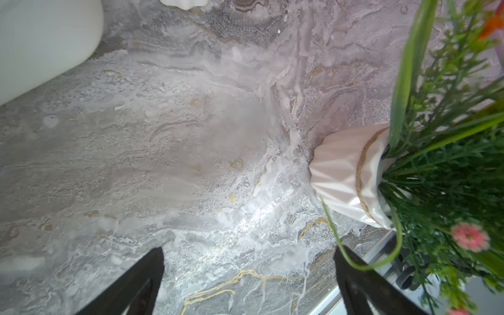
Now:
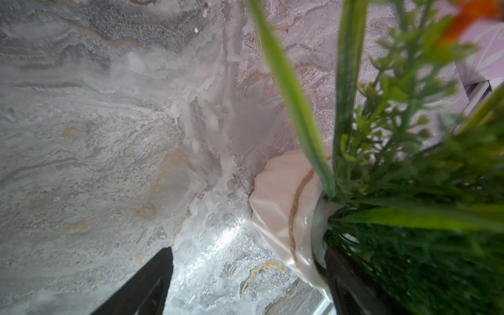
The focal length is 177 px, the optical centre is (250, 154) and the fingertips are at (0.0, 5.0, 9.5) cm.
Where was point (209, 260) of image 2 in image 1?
[277, 208]
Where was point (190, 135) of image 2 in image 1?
[269, 111]
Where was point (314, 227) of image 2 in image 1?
[378, 173]
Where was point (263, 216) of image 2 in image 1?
[328, 172]
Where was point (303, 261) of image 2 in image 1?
[369, 195]
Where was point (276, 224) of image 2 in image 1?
[342, 174]
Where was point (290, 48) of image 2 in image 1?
[348, 46]
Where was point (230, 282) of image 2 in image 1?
[291, 229]
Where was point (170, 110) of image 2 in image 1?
[257, 91]
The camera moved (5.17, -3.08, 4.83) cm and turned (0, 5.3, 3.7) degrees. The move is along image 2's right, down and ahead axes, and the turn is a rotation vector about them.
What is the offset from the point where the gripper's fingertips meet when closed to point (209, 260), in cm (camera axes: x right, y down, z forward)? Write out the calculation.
Same point in image 1: (277, 208)
Lens distortion: small
Without the rotation = (277, 208) rotated by (0, -5.3, -3.7) degrees = (264, 206)
Shift in x = 264 − 209 = 55 px
Pixels from centre = 264 − 250 = 14 px
Depth = (focal length × move right − pixels from centre × move ahead) / shift = (177 × 5.17 − 14 × 4.83) / 55 = (915.09 − 67.62) / 55 = 847.47 / 55 = 15.4 cm
Right of the camera ≈ -3.5 cm
Down from the camera ≈ 8.6 cm
From the fingertips = (right, down, depth) − fingertips = (-3.5, 8.6, 15.4) − (0.0, 5.0, 9.5) = (-3.5, 3.6, 5.9) cm
Is that point where the fingertips would close? no
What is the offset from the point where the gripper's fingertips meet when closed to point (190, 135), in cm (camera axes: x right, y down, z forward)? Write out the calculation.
Same point in image 1: (269, 111)
Lens distortion: small
Without the rotation = (269, 111) rotated by (0, -5.3, -3.7) degrees = (250, 111)
Shift in x = 250 − 190 = 60 px
Pixels from centre = 250 − 250 = 0 px
Depth = (focal length × move right − pixels from centre × move ahead) / shift = (177 × 5.17 − 0 × 4.83) / 60 = (915.09 − 0) / 60 = 915.09 / 60 = 15.3 cm
Right of the camera = (x − centre x) × depth / focal length = (190 − 250) × 15.3 / 177 = -5.2 cm
Down from the camera = (y − centre y) × depth / focal length = (135 − 154) × 15.3 / 177 = -1.6 cm
From the fingertips = (right, down, depth) − fingertips = (-5.2, -1.6, 15.3) − (0.0, 5.0, 9.5) = (-5.2, -6.6, 5.8) cm
Is that point where the fingertips would close? no
